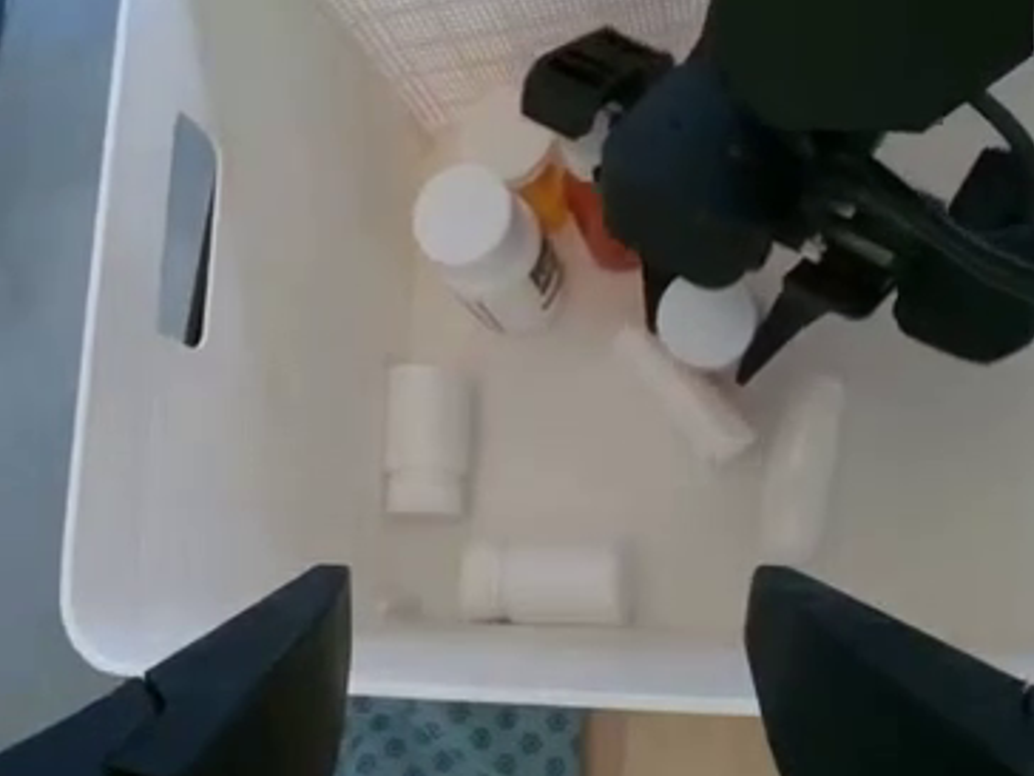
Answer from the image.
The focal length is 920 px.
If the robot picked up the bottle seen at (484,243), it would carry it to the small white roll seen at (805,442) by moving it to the right in the frame.
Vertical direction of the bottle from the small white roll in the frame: up
